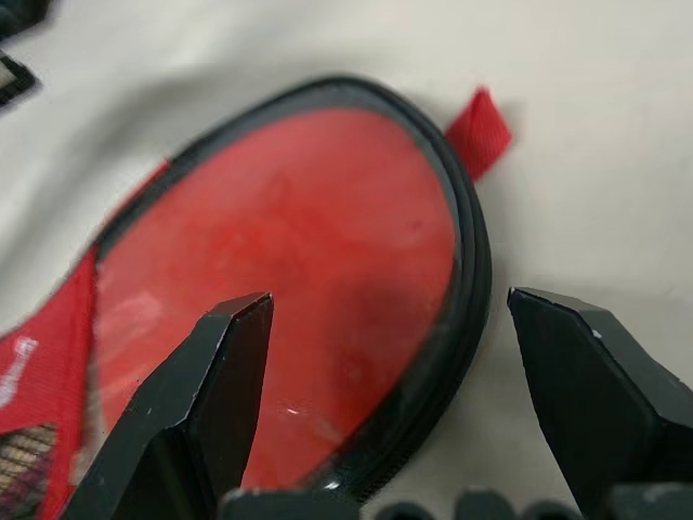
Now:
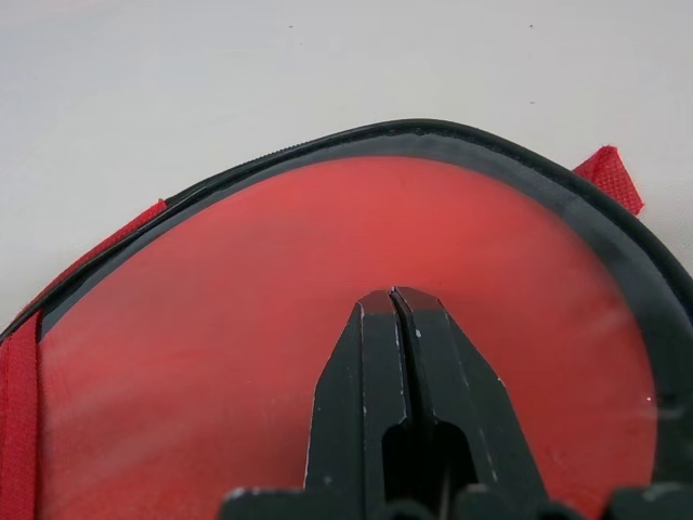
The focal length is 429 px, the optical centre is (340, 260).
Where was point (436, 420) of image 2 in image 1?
on the gripper
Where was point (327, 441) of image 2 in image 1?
on the gripper
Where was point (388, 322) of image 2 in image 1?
on the gripper
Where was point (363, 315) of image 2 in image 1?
on the gripper
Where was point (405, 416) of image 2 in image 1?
on the gripper
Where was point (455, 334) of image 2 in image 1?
on the gripper
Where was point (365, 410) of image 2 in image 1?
on the gripper
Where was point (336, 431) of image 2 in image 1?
on the gripper
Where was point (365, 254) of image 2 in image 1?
out of view
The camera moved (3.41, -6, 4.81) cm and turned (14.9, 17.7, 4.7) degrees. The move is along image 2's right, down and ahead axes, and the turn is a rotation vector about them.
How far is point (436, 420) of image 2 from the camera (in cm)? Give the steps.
Same point in image 1: it moves with the camera, so can't triangulate
Depth ≈ 6.1 cm
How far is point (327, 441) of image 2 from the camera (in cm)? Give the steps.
Same point in image 1: it moves with the camera, so can't triangulate
Depth ≈ 5.8 cm
